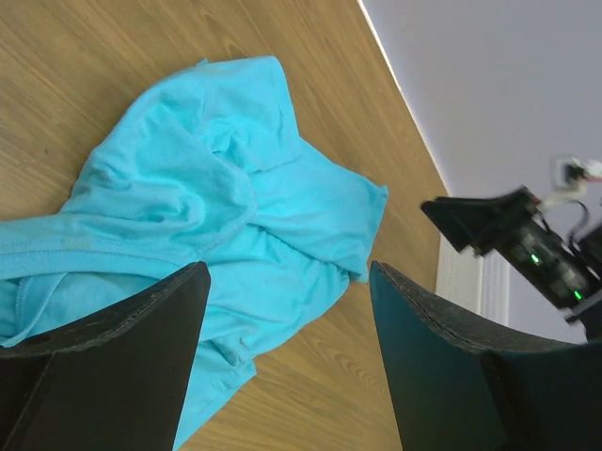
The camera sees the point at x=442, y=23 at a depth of six hundred fifteen millimetres.
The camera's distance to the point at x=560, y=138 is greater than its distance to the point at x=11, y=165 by four hundred seventy-four millimetres.
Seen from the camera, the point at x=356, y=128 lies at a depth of five hundred seventy-five millimetres.
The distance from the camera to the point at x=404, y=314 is one hundred four millimetres.
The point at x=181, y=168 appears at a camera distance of three hundred twelve millimetres.
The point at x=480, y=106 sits seven hundred seventeen millimetres from the camera.
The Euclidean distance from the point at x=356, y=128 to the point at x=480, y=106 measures three hundred eleven millimetres.
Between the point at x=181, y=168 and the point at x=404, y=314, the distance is two hundred fifty-nine millimetres.
